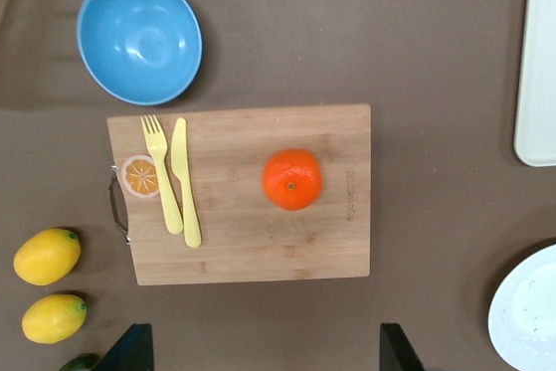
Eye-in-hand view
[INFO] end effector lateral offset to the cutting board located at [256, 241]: Left by 3.9 centimeters
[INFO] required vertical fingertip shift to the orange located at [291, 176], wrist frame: Up by 4.9 centimeters
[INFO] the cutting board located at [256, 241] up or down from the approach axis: Down
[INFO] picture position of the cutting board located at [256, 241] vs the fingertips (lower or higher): Higher
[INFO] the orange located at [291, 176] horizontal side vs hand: Right
